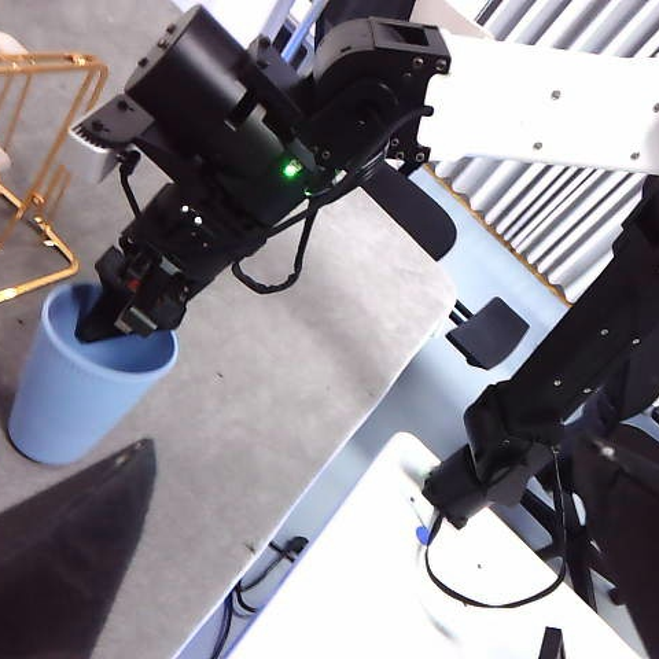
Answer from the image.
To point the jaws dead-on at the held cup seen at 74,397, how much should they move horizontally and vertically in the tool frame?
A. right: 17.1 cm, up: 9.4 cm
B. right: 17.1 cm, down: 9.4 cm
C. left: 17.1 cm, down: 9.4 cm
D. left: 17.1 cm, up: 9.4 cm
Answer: C
